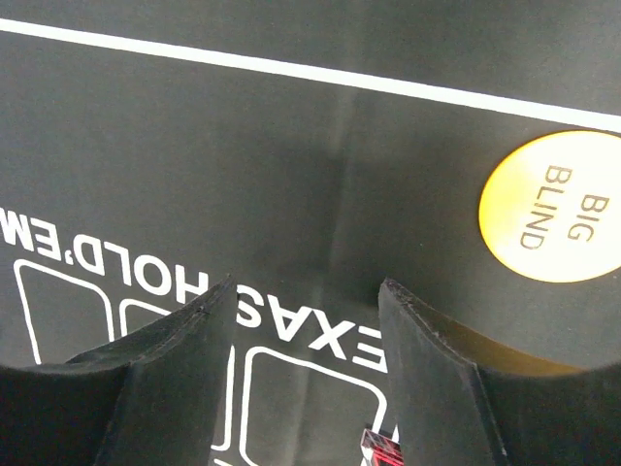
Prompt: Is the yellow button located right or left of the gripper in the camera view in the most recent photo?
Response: right

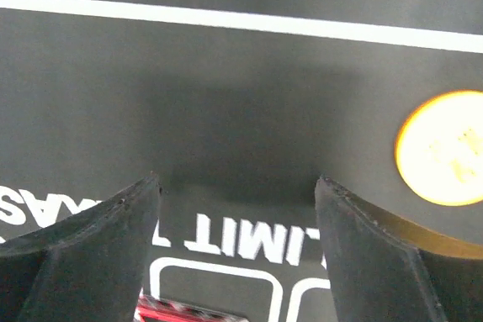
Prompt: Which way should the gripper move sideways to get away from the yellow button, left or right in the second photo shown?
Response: left

